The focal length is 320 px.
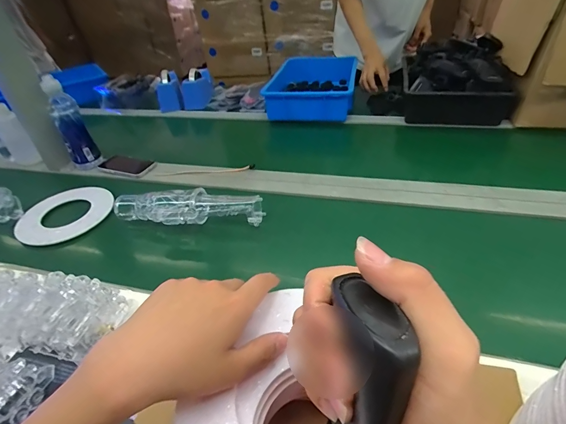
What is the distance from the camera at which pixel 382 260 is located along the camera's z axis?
14.6cm

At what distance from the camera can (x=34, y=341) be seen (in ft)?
1.488

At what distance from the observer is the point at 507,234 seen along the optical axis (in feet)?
2.209

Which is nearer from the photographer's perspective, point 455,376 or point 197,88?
point 455,376

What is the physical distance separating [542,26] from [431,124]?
31.1 cm

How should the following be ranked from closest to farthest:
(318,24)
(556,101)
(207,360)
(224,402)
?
1. (207,360)
2. (224,402)
3. (556,101)
4. (318,24)

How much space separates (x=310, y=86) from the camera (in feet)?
4.064

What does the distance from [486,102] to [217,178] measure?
2.408ft

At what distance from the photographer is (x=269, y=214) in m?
0.675

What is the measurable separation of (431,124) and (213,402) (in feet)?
3.111

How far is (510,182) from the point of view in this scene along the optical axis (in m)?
0.954

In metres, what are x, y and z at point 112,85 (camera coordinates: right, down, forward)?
(-0.666, -0.494, 1.257)

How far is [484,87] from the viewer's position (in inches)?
33.02

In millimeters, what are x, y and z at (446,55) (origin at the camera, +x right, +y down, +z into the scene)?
(444, -425, 873)

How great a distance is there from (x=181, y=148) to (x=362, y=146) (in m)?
0.756

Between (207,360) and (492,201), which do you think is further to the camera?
(492,201)

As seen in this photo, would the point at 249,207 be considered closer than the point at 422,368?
No

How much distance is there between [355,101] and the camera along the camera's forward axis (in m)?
1.162

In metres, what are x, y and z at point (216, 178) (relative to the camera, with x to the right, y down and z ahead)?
(-0.161, -0.081, 0.773)

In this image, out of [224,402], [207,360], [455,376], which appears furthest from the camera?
[224,402]

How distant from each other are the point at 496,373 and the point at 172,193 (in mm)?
573

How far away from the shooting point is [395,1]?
1058 millimetres

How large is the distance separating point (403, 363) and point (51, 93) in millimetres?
940
